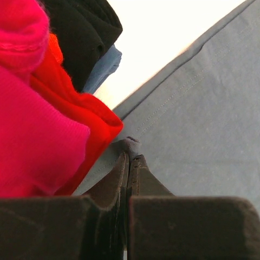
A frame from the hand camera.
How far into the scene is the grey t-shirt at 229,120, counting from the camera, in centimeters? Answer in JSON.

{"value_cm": 21.0}

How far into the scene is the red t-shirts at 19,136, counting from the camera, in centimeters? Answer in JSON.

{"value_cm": 5.2}

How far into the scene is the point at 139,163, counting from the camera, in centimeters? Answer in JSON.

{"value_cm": 11.8}

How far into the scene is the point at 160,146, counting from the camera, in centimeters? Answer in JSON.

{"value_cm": 19.1}

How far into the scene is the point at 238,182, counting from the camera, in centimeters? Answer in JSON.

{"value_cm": 23.1}

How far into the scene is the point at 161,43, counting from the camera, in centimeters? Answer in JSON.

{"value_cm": 17.4}

